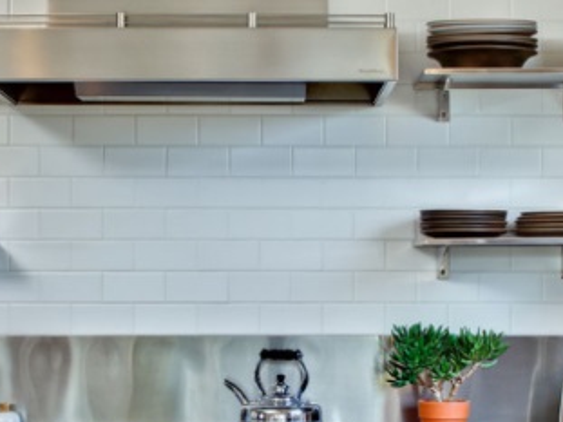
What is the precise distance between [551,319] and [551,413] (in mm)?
263

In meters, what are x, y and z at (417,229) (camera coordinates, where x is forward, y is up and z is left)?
(3.98, -0.05, -0.38)

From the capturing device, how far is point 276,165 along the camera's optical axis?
157 inches

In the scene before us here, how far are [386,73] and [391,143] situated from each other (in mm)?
644

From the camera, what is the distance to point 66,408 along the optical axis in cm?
392

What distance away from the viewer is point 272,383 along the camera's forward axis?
393cm

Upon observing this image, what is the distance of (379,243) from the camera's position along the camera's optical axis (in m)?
3.99

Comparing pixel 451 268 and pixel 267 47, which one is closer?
pixel 267 47

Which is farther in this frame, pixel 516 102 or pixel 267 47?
pixel 516 102

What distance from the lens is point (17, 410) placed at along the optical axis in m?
3.90

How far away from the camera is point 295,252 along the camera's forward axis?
3.98 meters

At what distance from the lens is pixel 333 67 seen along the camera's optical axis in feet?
11.1

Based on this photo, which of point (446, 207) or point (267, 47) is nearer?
point (267, 47)

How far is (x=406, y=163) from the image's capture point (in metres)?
3.99

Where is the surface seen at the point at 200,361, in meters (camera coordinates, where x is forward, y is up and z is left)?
(3.93, -0.41, 0.22)

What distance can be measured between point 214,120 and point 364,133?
419mm

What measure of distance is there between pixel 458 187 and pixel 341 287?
43 centimetres

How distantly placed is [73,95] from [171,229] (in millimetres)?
454

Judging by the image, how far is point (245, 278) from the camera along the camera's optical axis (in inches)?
156

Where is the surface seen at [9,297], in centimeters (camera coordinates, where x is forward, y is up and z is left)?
(397, -24, 75)

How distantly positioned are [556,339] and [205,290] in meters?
0.99
